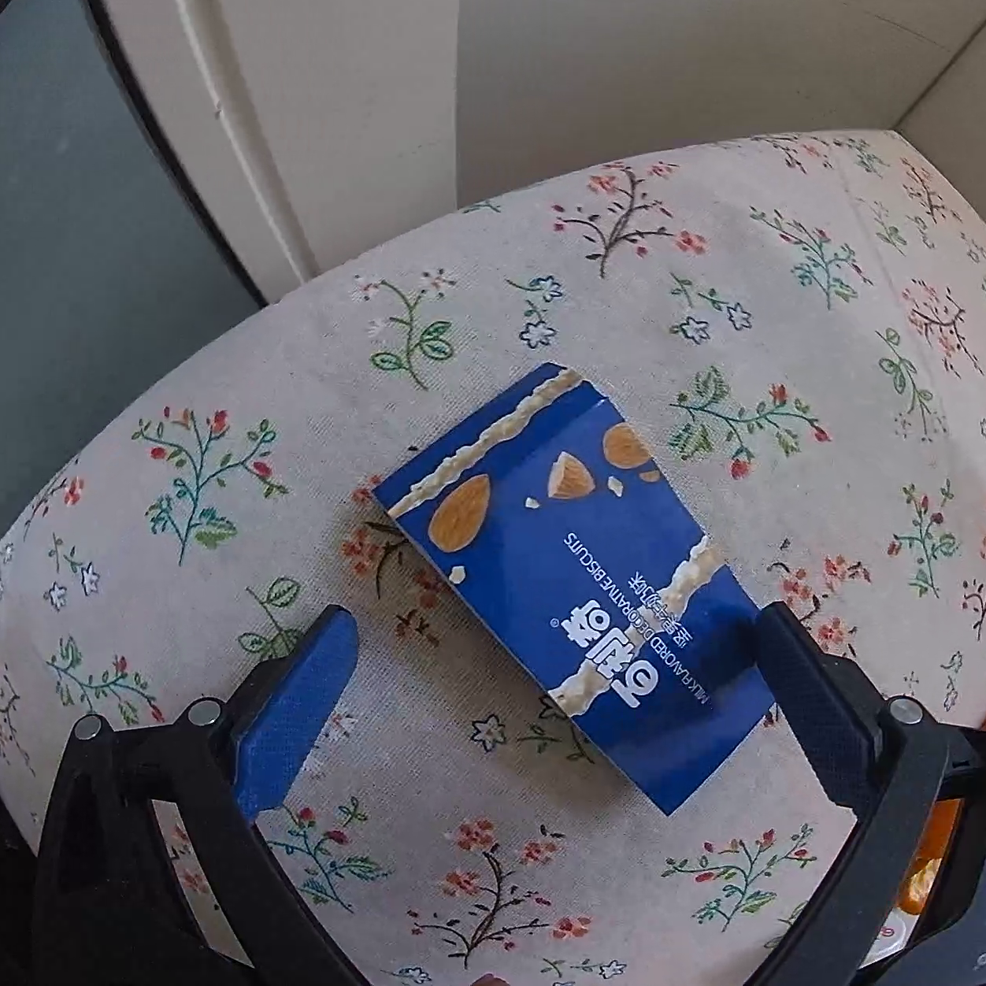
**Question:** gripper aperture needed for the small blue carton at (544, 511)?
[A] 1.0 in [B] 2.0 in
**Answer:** [B]

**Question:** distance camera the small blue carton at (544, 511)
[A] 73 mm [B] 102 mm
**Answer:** [B]

